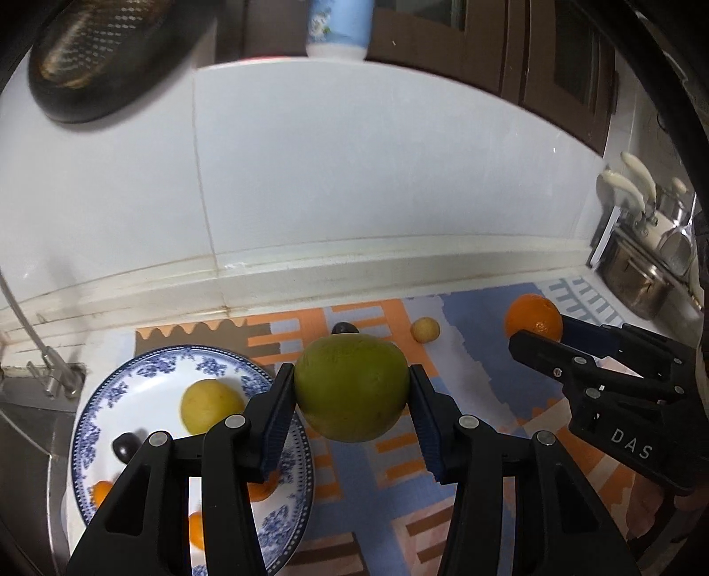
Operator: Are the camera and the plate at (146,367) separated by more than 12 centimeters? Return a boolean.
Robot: true
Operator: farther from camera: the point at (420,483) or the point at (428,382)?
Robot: The point at (420,483) is more distant.
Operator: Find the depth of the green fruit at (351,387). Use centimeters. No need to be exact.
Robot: Maybe 9 centimeters.
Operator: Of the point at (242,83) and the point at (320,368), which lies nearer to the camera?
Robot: Going with the point at (320,368).
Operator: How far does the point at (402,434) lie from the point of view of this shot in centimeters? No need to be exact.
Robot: 19 centimeters from the camera.
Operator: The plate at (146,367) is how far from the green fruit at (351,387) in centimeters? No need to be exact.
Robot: ~22 centimeters
